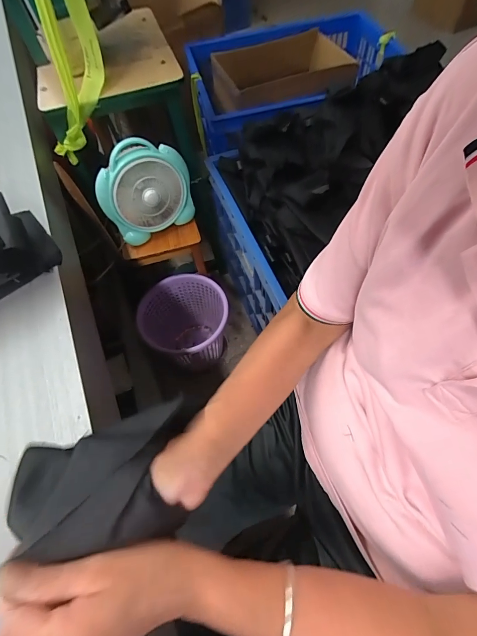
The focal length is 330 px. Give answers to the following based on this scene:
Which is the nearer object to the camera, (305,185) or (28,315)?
(28,315)

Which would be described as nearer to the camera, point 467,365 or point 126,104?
point 467,365

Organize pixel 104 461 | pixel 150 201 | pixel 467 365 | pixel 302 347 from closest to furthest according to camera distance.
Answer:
pixel 467 365 → pixel 104 461 → pixel 302 347 → pixel 150 201

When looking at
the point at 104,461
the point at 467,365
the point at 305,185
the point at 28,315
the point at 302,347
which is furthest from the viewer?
the point at 305,185

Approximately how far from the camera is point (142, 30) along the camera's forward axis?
88.4 centimetres

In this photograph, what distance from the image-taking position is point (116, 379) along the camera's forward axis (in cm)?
90.9

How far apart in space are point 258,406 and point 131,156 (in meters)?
0.703

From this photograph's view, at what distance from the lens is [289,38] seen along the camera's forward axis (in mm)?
1332

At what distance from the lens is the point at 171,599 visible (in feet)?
0.739

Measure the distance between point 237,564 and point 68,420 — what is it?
0.820 feet

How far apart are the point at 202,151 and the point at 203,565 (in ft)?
5.505

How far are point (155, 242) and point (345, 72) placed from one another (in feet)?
3.378

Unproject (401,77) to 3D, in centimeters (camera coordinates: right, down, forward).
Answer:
(39.5, -58.2, 80.0)

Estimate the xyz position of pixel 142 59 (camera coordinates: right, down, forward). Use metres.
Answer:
(-0.246, -0.665, 0.848)

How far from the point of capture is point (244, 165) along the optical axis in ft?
2.706

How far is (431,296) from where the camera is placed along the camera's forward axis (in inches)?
8.82

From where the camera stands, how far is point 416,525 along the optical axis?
286mm

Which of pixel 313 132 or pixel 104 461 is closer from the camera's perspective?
pixel 104 461

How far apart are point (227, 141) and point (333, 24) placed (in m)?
0.778

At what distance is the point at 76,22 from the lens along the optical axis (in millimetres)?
717

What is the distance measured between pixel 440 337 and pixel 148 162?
783 mm

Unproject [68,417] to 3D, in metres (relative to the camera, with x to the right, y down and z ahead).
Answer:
(-0.204, 0.119, 0.395)

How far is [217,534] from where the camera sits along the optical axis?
43.2cm
